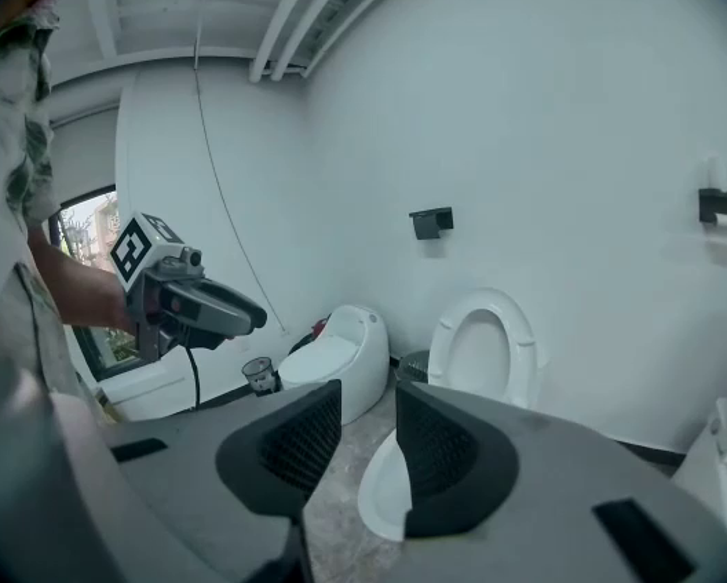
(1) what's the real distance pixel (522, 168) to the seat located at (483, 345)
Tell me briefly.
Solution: Around 68.7cm, point to point.
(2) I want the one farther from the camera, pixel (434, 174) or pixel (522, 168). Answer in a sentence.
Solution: Pixel (434, 174) is deeper.
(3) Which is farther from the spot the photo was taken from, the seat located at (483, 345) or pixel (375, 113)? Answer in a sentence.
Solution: It would be pixel (375, 113).
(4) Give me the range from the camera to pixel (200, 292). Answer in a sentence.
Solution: I'd say 18.9cm.
